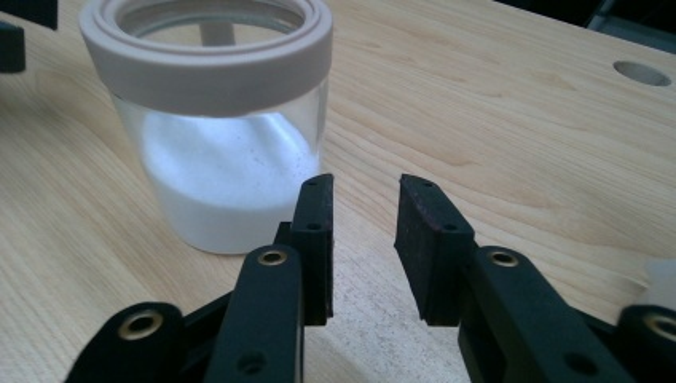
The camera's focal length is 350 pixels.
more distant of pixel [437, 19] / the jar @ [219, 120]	Pixel [437, 19]
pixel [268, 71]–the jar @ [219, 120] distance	2cm
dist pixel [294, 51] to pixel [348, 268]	9cm
